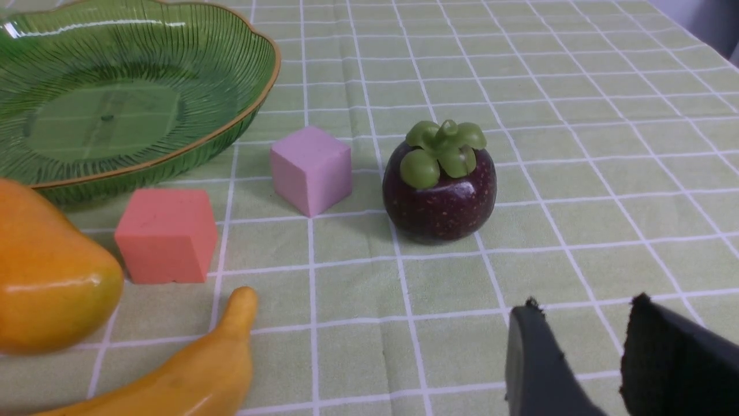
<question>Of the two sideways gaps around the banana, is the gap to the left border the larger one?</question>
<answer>No</answer>
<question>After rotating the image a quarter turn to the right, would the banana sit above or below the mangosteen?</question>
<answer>Above</answer>
